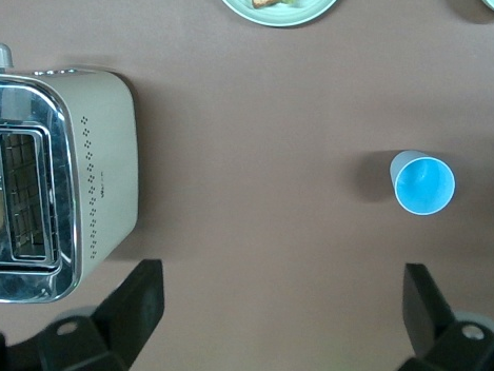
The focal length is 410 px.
What's the sideways correction so the jaws line up with the toaster located at (54,190)?
Answer:
left: 26cm
How far in front of the end effector tip, along its axis, is the toaster located at (54,190)?
Answer:
26cm
